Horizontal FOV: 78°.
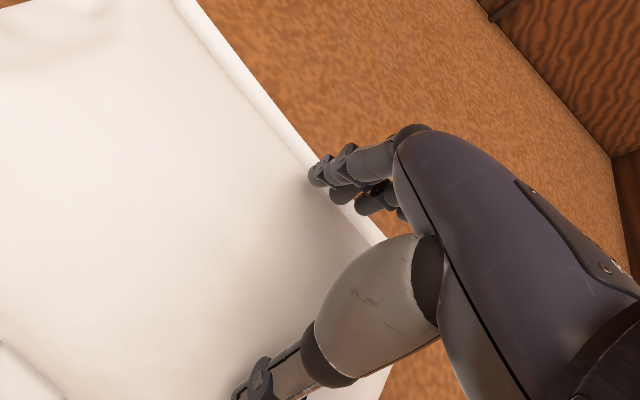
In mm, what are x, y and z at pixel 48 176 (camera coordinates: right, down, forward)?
(-106, -9, 155)

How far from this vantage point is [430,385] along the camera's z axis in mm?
301

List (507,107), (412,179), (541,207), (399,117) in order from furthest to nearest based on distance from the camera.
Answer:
1. (507,107)
2. (399,117)
3. (412,179)
4. (541,207)

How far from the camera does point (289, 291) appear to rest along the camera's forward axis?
0.655 feet

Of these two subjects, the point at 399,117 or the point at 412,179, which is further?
the point at 399,117

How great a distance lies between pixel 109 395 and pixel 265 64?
24.1 cm

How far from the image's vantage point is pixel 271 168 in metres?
0.23

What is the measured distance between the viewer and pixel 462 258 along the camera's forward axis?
87 mm

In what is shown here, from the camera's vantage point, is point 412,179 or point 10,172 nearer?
point 412,179

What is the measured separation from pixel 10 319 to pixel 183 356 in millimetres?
64

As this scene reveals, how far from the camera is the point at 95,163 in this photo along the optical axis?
0.538 feet

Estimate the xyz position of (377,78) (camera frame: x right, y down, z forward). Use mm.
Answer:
(57, -121, 394)

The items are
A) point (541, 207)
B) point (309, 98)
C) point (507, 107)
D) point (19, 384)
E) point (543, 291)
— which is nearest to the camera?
point (543, 291)

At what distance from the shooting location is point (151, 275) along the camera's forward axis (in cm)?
16.6

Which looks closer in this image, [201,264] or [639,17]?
[201,264]

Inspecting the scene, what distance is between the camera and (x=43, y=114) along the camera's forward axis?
15.8cm

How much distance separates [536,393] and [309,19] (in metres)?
0.36

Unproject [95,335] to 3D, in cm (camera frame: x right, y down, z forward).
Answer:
(-8.7, 5.3, 15.4)

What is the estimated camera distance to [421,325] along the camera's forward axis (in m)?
0.10

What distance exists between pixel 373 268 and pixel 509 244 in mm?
33

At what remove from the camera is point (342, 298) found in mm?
107

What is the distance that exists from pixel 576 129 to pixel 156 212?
2.554 feet

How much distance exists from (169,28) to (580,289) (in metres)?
0.23
